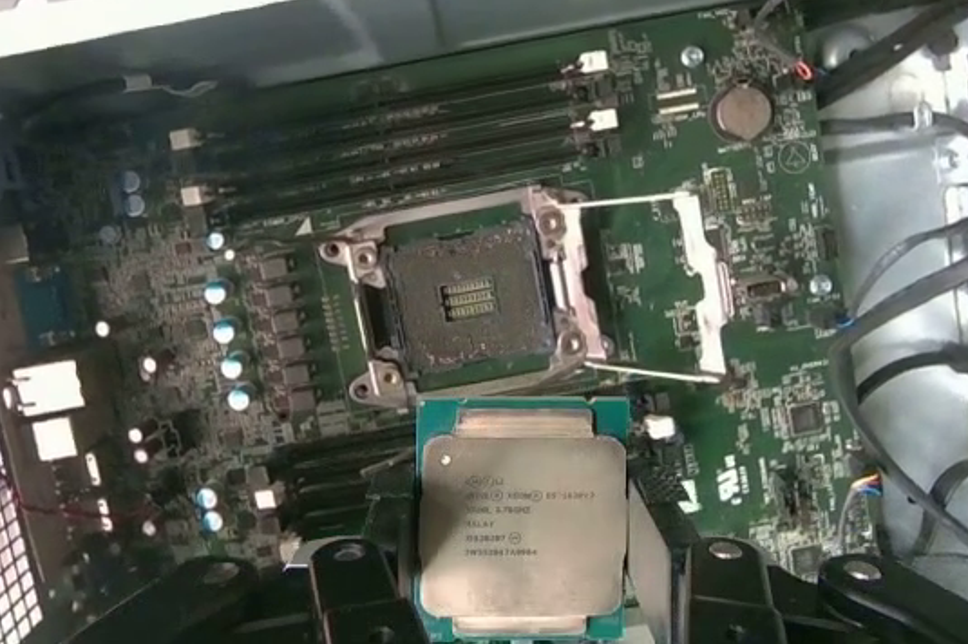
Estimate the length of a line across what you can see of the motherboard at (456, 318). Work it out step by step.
Actual size ~ 30.0 cm
Edge pixels: (43, 353), (838, 287)
Size in the image = sqrt((838 - 43)**2 + (353 - 287)**2) = 798 px
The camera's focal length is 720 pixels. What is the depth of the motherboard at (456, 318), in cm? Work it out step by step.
Distance = focal length * actual size / size in the image = 720 * 30.0 / 798 = 27.1 cm
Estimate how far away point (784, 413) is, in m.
0.28
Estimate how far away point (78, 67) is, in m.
0.20
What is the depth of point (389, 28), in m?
0.21
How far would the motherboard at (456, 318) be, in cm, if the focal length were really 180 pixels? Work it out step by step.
Distance = focal length * actual size / size in the image = 180 * 30.0 / 798 = 6.8 cm
